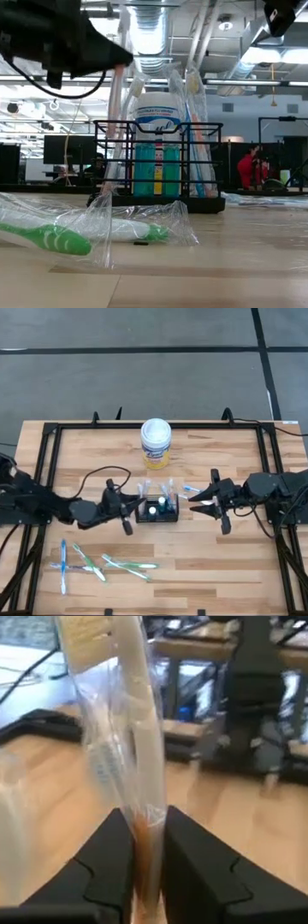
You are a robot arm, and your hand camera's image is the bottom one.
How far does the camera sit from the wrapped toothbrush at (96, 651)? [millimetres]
Maybe 76 mm.

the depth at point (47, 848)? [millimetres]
Somewhere near 404 mm.

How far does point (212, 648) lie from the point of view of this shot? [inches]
About 68.0 in from the camera.

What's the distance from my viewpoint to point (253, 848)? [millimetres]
Roughly 437 mm from the viewpoint.

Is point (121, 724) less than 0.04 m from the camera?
No.

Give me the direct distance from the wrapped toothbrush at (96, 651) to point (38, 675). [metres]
Looks like 4.410 m.

